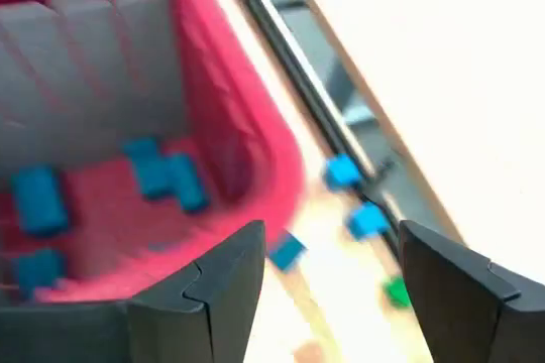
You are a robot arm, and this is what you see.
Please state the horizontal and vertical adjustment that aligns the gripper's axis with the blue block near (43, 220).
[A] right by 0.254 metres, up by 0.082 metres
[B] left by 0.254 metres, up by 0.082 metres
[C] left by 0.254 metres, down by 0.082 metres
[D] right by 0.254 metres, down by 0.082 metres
[C] left by 0.254 metres, down by 0.082 metres

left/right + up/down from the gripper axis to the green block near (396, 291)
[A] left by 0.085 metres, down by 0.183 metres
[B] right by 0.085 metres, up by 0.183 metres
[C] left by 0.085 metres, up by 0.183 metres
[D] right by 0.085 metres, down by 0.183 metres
[D] right by 0.085 metres, down by 0.183 metres

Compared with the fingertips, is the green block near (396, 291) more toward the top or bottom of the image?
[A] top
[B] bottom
[B] bottom

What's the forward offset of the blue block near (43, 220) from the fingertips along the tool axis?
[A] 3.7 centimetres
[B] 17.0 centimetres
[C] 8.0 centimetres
[B] 17.0 centimetres

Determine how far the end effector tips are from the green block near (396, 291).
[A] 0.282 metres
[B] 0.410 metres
[A] 0.282 metres

